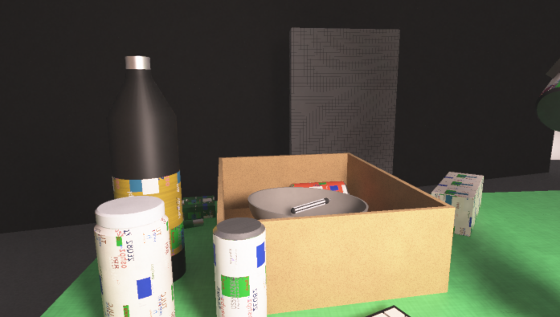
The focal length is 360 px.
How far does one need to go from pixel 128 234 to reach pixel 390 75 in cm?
197.3

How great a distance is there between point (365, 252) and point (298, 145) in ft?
5.548

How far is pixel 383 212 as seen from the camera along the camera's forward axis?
44.2cm

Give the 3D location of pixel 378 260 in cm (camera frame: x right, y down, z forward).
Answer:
(12.6, 12.9, 45.2)

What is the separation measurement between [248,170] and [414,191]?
38.3 cm

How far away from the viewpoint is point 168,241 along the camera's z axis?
1.283 ft

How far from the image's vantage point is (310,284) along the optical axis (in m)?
0.443

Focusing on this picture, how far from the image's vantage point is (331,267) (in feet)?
1.455

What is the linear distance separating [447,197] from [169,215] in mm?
491

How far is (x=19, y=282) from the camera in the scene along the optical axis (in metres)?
2.125

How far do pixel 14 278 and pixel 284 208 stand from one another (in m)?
2.254

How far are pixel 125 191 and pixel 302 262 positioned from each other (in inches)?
9.68

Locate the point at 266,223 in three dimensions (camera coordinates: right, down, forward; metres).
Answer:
(-0.015, 0.075, 0.419)

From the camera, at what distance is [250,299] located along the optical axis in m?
0.361

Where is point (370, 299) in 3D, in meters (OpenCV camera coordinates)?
(0.118, 0.183, 0.461)

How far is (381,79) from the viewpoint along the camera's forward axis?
2078mm

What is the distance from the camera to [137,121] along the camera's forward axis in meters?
0.461

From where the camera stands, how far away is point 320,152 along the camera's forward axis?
7.030 ft
